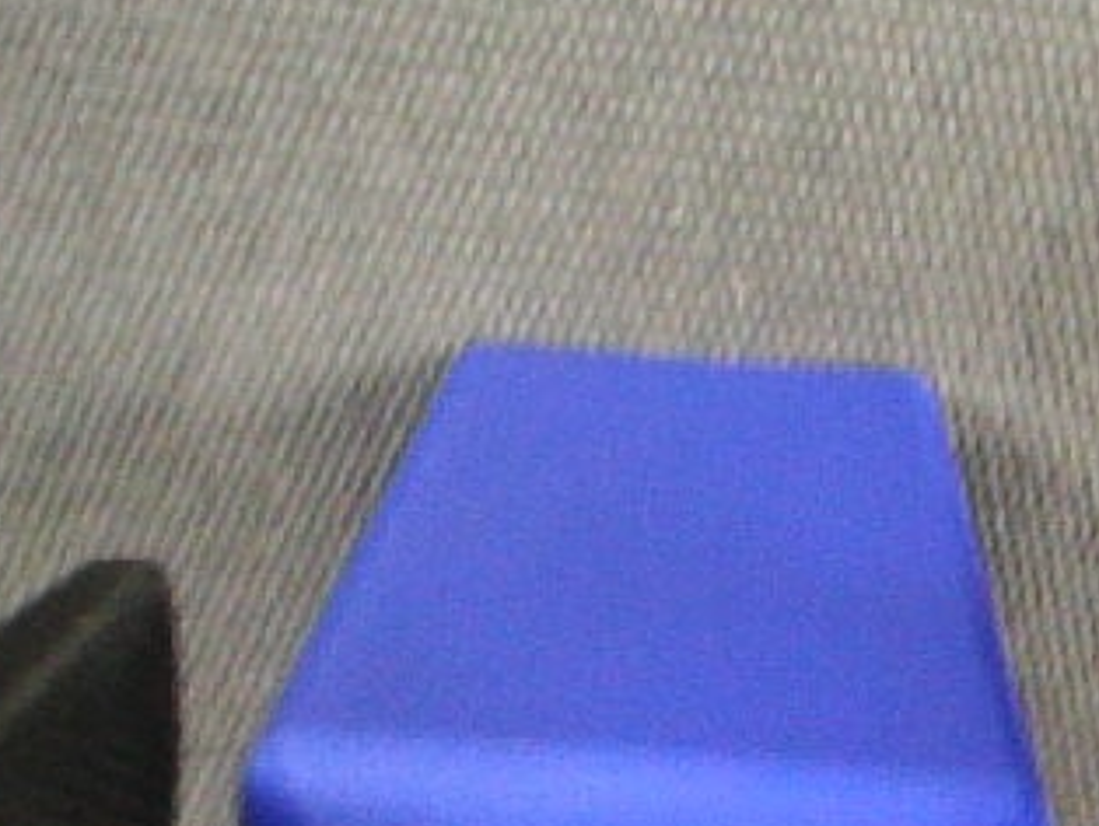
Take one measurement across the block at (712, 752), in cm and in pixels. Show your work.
Actual size ≈ 4.4 cm
Edges: (253, 752), (1030, 752)
Size in the image = 1030 - 253 = 777 px
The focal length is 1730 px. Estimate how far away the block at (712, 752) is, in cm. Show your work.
Distance = focal length × actual size / size in the image = 1730 × 4.4 / 777 = 9.8 cm
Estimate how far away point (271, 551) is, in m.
0.175
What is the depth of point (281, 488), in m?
0.174
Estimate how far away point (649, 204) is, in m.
0.165
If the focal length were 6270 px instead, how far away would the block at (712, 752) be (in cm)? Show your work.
Distance = focal length × actual size / size in the image = 6270 × 4.4 / 777 = 35.5 cm
